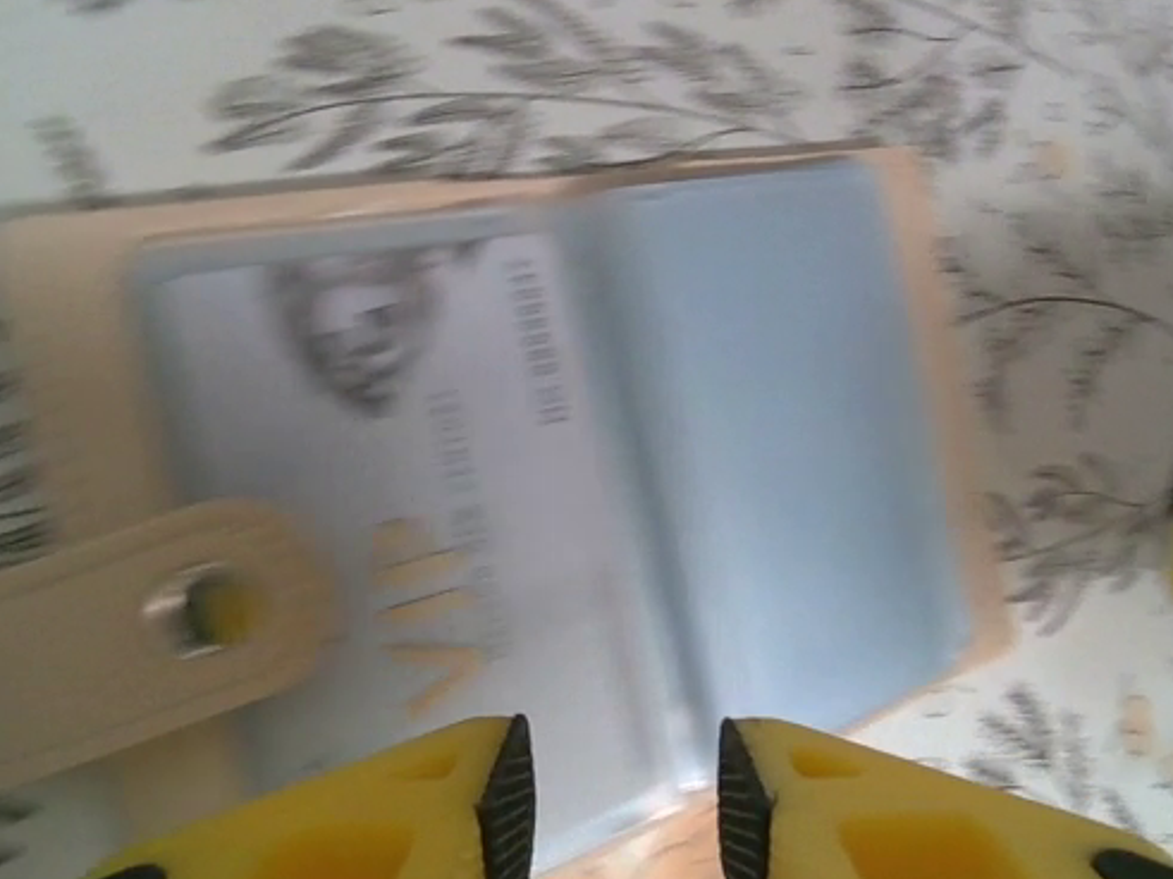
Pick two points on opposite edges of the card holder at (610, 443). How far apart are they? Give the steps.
True size ~ 10.2 cm
Opposite edges: (474, 184), (539, 866)
Size in the image = sqrt((539 - 474)**2 + (866 - 184)**2) = 685 px
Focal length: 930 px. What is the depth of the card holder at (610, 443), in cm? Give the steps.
Distance = focal length * true size / size in the image = 930 * 10.2 / 685 = 13.8 cm
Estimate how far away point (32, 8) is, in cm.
11.6
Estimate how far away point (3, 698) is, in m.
0.107
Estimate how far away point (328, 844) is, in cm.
7.1
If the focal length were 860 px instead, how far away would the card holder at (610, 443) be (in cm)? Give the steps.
Distance = focal length * true size / size in the image = 860 * 10.2 / 685 = 12.8 cm
